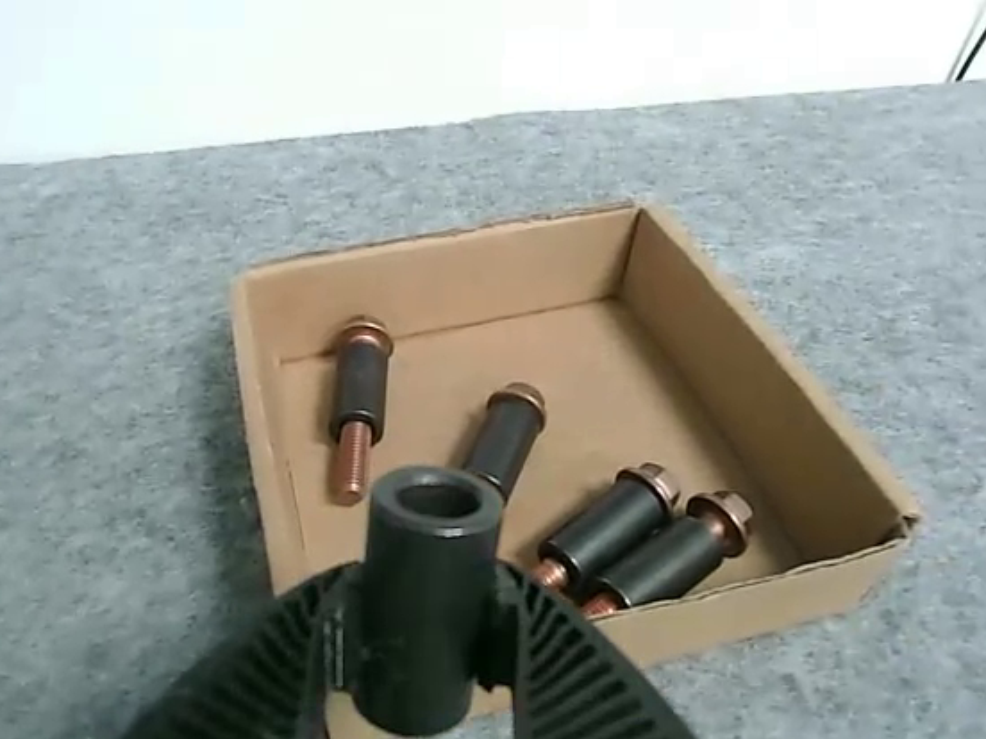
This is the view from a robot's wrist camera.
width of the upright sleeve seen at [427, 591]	21 millimeters
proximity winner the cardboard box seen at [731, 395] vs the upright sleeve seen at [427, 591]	The upright sleeve
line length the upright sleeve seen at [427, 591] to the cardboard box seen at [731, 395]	176 millimeters
